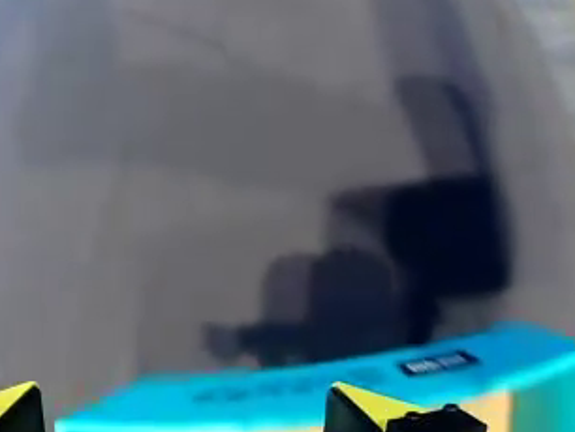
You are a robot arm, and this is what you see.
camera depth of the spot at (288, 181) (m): 0.37
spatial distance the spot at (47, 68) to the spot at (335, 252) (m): 0.41
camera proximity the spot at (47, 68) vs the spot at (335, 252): spot at (335, 252)
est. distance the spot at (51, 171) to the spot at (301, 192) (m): 0.28
